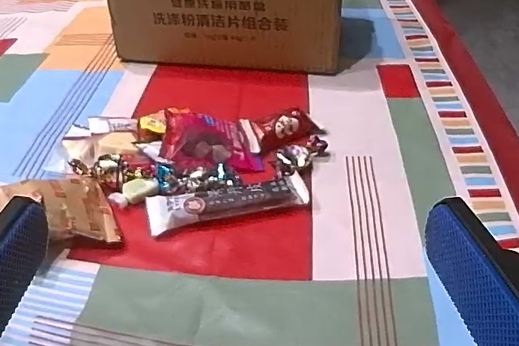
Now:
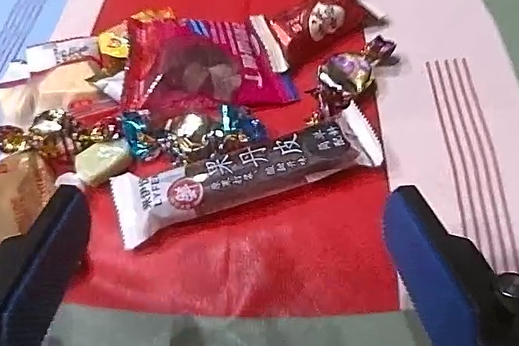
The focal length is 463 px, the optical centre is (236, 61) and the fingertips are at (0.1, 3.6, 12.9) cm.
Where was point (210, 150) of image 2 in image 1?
[210, 186]
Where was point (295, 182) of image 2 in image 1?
[257, 208]
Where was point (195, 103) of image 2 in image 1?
[202, 163]
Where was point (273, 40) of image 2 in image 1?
[253, 134]
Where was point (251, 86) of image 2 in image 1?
[236, 158]
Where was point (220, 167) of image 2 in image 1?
[215, 194]
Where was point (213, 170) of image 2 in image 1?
[210, 195]
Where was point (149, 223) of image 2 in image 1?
[170, 221]
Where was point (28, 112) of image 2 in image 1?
[90, 156]
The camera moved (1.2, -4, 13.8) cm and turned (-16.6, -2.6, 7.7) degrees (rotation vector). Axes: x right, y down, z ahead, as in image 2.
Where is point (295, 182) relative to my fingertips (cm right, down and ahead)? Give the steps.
Match in image 1: (257, 208)
Lens distortion: small
Without the rotation = (257, 208) rotated by (16.6, 2.6, -7.7) degrees = (287, 65)
Disparity in y = 65 − 182 = -117 px
Pixels from centre = 65 − 61 = 4 px
Depth = (focal length × move down − pixels from centre × move ahead) ÷ disparity = (463 × (-4) − 4 × 13.8) ÷ (-117) = (-1852 − 55.2) ÷ (-117) = -1907.2 ÷ (-117) = 16.3 cm
Right of the camera = (x − centre x) × depth ÷ focal length = (295 − 236) × 16.3 ÷ 463 = 2.1 cm
Down from the camera = (y − centre y) × depth ÷ focal length = (182 − 61) × 16.3 ÷ 463 = 4.3 cm
Offset = (right, down, depth) − fingertips = (2.1, 4.3, 16.3) − (0.1, 3.6, 12.9) = (2.0, 0.7, 3.4) cm
Between the fingers? no
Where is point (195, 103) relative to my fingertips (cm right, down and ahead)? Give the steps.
Match in image 1: (202, 163)
Lens distortion: small
Without the rotation = (202, 163) rotated by (16.6, 2.6, -7.7) degrees = (228, 30)
Disparity in y = 30 − 103 = -73 px
Pixels from centre = 30 − 61 = -31 px
Depth = (focal length × move down − pixels from centre × move ahead) ÷ disparity = (463 × (-4) − (-31) × 13.8) ÷ (-73) = (-1852 − (-427.8)) ÷ (-73) = -1424.2 ÷ (-73) = 19.5 cm
Right of the camera = (x − centre x) × depth ÷ focal length = (195 − 236) × 19.5 ÷ 463 = -1.7 cm
Down from the camera = (y − centre y) × depth ÷ focal length = (103 − 61) × 19.5 ÷ 463 = 1.8 cm
Offset = (right, down, depth) − fingertips = (-1.7, 1.8, 19.5) − (0.1, 3.6, 12.9) = (-1.8, -1.8, 6.6) cm
Between the fingers? no
